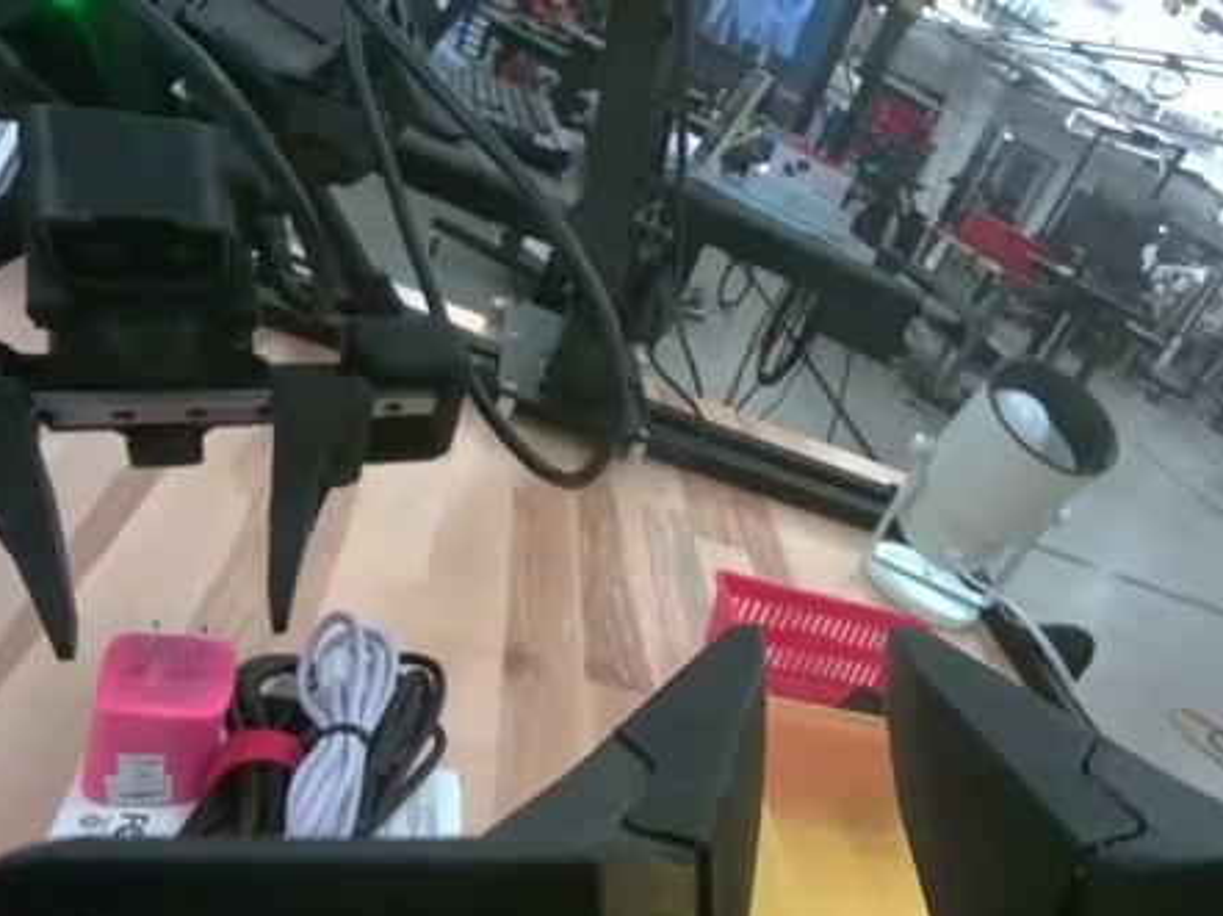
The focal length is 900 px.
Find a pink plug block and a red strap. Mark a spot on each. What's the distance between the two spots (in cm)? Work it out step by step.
Pink plug block: pixel (164, 693), depth ≈ 25.7 cm
Red strap: pixel (255, 745), depth ≈ 26.9 cm
Difference in the image plane ≈ 2.7 cm
Depth difference = 26.9 - 25.7 = 1.2 cm
Straight-line distance = √(difference in the image plane² + depth difference²) = √(2.7² + 1.2²) = 3.0 cm
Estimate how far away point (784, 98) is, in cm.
100.5
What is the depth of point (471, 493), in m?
0.56
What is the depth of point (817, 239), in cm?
122.5
